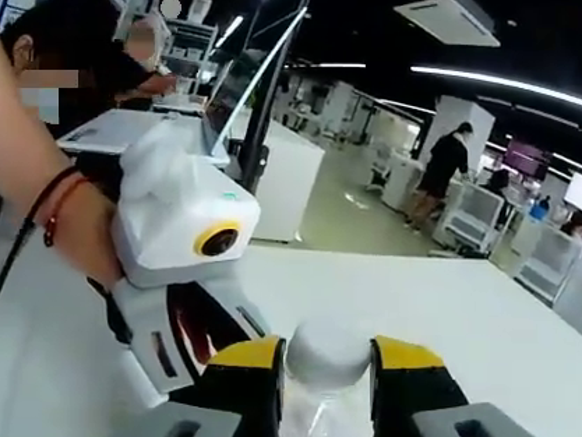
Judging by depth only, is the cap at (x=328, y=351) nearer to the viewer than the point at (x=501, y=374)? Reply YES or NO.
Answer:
YES
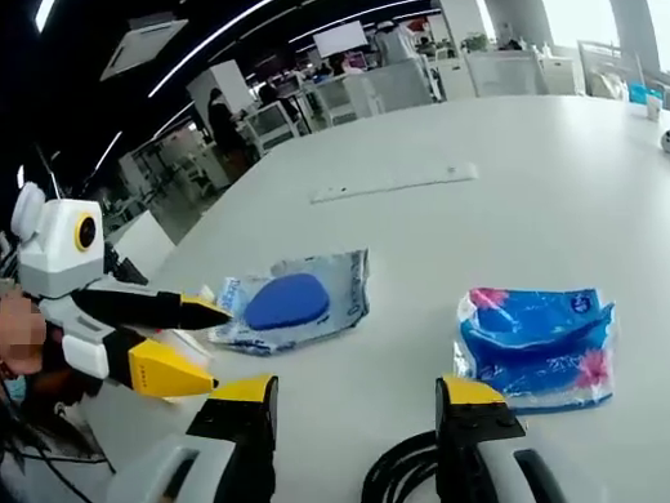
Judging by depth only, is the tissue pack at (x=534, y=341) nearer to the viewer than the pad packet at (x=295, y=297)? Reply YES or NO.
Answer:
YES
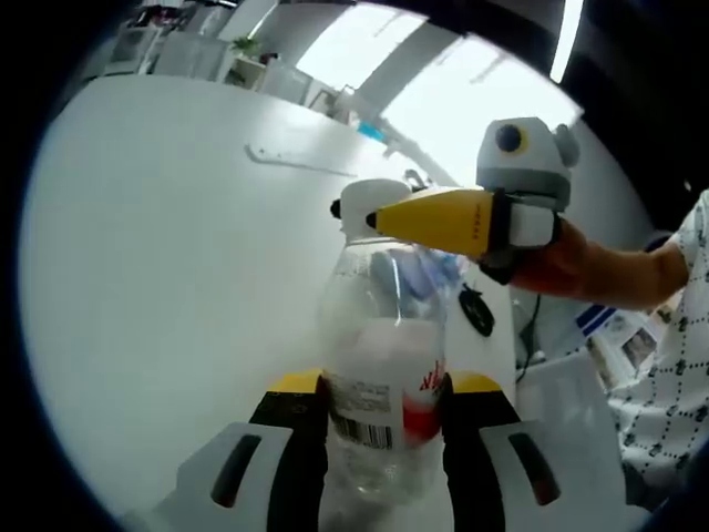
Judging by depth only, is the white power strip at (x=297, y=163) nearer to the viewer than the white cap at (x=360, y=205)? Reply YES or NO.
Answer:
NO
